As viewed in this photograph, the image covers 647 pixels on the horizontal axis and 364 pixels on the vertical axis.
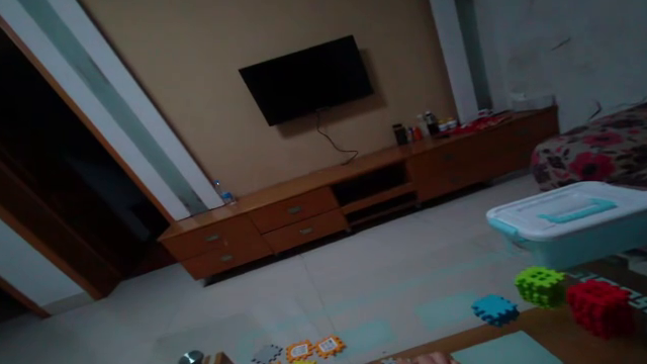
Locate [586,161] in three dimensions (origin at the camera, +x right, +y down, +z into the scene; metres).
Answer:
(0.838, -0.078, 1.054)

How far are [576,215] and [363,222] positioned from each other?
5.303 ft

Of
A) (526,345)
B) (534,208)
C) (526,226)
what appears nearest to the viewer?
(526,345)

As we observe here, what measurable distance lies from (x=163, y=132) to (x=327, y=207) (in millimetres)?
1111

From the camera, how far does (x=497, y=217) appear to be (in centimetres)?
65.1

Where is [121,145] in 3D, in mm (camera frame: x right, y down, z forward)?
(-1159, -262, 1930)

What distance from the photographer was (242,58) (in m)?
2.00

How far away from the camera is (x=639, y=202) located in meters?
0.57

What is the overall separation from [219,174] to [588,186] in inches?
77.77

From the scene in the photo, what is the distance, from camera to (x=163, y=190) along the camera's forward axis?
2.09 metres

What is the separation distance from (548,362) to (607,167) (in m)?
0.92

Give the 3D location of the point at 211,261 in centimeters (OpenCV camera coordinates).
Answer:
(-71.0, 66.3, 193.0)

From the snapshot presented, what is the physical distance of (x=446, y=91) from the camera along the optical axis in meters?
2.45

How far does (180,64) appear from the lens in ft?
6.61

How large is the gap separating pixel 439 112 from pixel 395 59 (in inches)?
22.93

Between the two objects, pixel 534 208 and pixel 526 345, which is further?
pixel 534 208

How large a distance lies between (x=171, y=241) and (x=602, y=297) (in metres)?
1.87

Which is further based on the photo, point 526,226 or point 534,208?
point 534,208

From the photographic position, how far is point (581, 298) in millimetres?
403

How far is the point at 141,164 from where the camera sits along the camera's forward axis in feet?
6.53

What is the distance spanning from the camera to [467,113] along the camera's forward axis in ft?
8.06

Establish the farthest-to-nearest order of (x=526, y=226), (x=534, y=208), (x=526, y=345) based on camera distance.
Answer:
(x=534, y=208) → (x=526, y=226) → (x=526, y=345)
